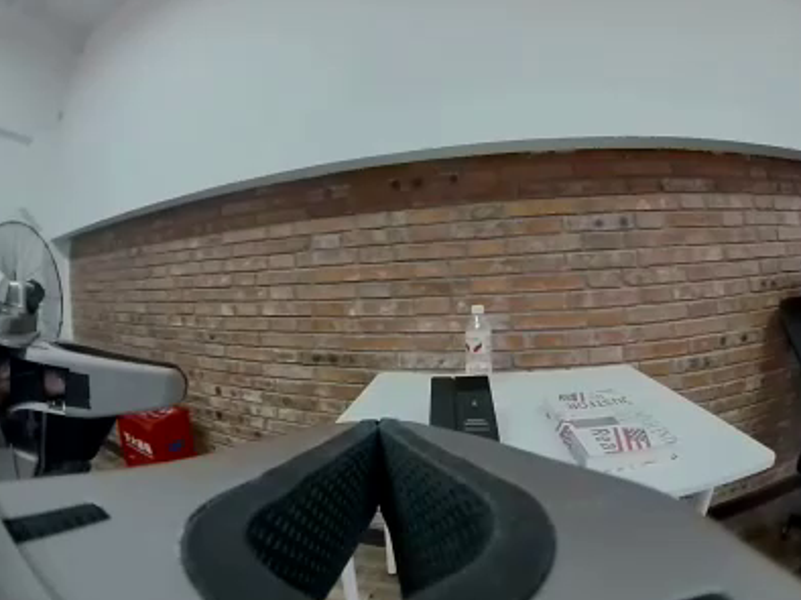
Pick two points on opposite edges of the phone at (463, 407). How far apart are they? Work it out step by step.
True size ≈ 11.8 cm
Edges: (429, 407), (493, 407)
Apparent size = 493 − 429 = 64 px
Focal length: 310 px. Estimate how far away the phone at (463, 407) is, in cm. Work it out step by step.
Distance from the camera = focal length × true size / apparent size = 310 × 11.8 / 64 = 57.2 cm
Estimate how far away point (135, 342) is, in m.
1.395
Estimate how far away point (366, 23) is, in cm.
91.2
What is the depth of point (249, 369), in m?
1.169
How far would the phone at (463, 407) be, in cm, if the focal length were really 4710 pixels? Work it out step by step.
Distance from the camera = focal length × true size / apparent size = 4710 × 11.8 / 64 = 868.4 cm
